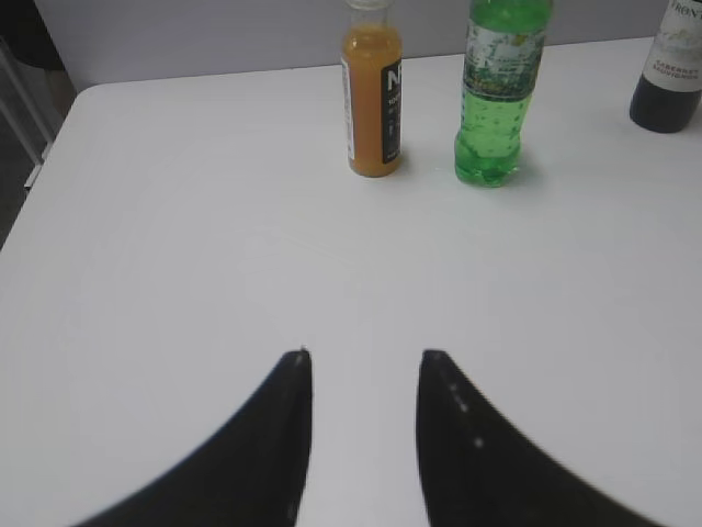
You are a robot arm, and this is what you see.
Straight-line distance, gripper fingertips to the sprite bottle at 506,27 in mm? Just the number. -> 331
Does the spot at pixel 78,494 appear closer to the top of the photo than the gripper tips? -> no
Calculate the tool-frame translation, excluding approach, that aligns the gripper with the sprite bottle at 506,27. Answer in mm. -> 101 to the right; 84 up
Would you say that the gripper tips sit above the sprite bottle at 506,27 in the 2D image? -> no
